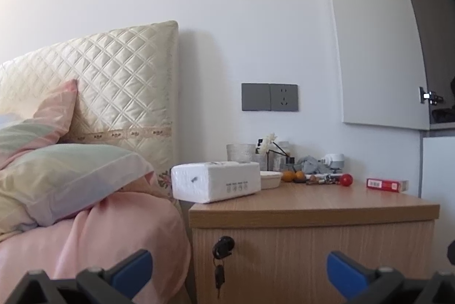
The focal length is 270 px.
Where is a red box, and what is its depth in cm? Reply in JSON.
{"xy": [384, 185], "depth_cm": 51.6}
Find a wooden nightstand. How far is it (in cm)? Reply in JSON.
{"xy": [284, 231], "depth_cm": 37.1}
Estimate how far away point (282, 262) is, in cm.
37.8
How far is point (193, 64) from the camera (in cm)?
75.9
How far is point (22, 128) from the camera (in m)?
0.41
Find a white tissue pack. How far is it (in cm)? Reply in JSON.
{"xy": [203, 183], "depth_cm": 39.9}
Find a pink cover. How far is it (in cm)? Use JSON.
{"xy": [126, 223], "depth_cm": 39.6}
